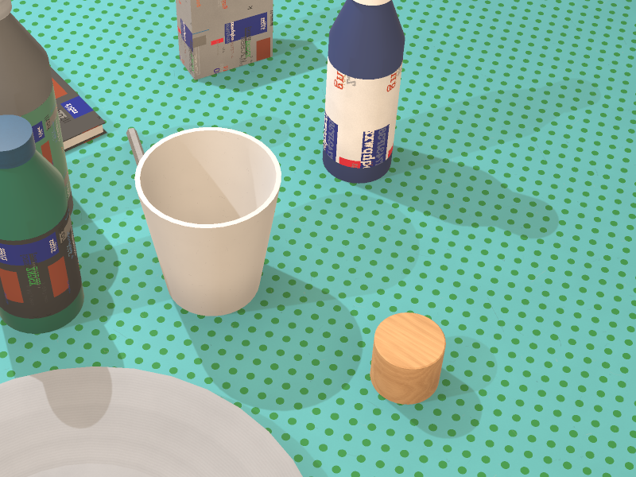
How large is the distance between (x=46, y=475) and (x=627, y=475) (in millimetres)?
329

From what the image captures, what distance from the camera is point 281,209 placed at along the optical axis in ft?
2.580

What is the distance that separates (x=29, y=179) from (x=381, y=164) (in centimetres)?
26.8

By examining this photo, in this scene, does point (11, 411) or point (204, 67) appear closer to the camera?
point (11, 411)

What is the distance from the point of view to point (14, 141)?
615mm

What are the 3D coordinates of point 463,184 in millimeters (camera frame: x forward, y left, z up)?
(810, -104, 38)

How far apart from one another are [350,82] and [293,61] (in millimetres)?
166

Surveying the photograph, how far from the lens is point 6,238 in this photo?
2.105ft

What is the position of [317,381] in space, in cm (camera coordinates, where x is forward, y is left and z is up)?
(68.7, 0.0, -8.7)

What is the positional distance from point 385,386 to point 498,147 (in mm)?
245

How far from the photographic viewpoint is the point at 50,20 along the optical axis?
3.033 feet

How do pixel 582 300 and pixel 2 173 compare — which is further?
pixel 582 300

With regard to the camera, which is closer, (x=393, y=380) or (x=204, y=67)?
(x=393, y=380)

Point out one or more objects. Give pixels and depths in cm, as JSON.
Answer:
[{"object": "cylinder", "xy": [407, 358], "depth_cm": 65.6}]

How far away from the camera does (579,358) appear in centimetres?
70.6

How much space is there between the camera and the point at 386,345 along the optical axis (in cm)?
66.2

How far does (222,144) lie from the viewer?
70.4 cm

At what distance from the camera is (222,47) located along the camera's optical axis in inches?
34.21
